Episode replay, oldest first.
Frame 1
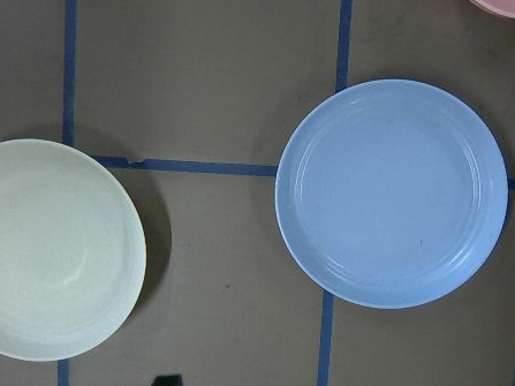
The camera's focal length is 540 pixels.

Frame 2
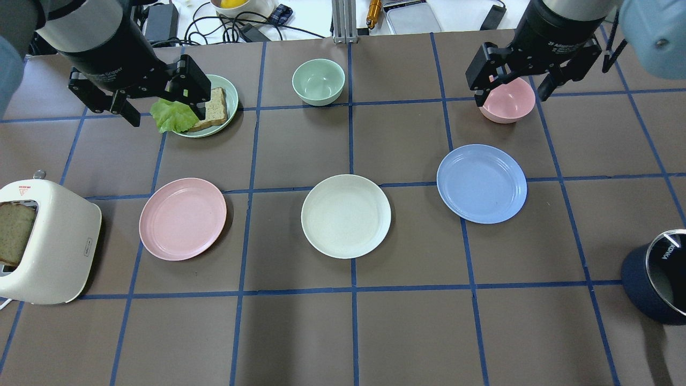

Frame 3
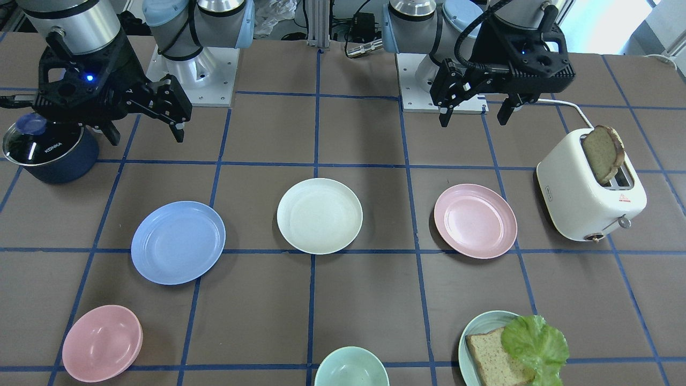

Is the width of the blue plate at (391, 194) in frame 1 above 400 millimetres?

no

